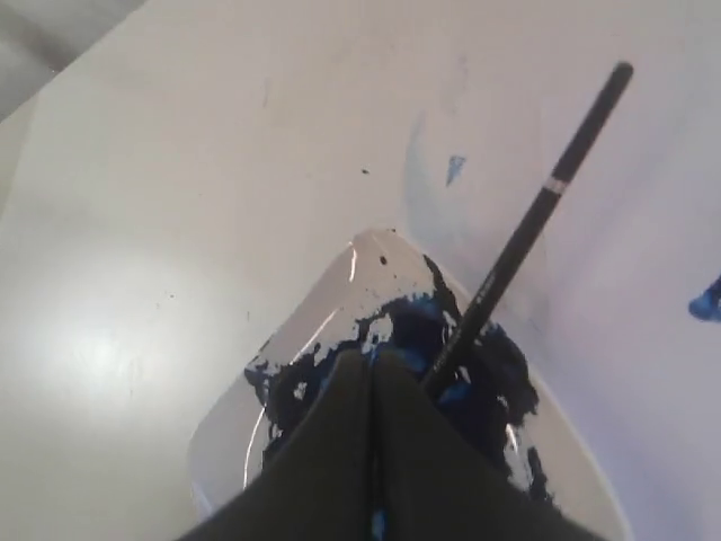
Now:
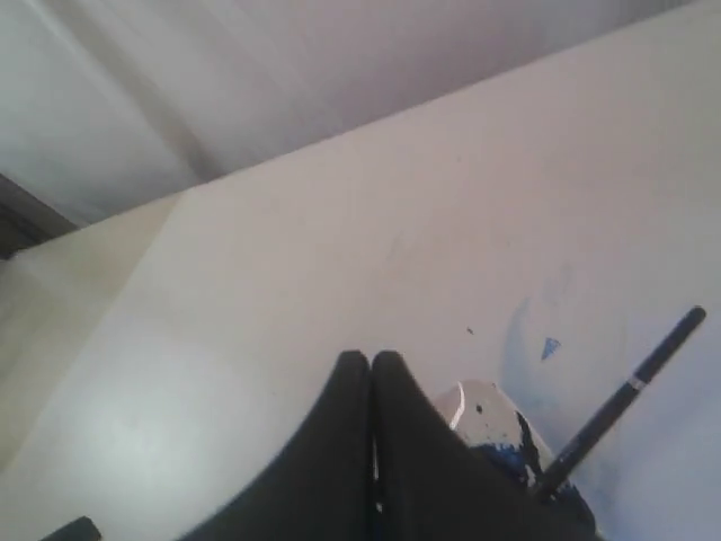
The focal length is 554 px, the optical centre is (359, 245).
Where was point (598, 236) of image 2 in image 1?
out of view
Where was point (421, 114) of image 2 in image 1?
out of view
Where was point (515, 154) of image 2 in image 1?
out of view
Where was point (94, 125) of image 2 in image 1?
out of view
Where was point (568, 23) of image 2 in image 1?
out of view
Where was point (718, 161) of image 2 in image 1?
out of view
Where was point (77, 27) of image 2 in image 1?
out of view
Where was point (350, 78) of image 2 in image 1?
out of view
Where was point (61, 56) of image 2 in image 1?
out of view
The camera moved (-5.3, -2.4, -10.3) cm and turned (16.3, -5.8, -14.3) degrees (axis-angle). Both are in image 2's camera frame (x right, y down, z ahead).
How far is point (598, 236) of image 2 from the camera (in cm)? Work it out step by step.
In image 1: out of view, so can't triangulate
Depth by eye ~ 42.9 cm
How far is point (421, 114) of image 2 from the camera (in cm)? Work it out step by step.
In image 1: out of view, so can't triangulate
Depth by eye ~ 69.2 cm
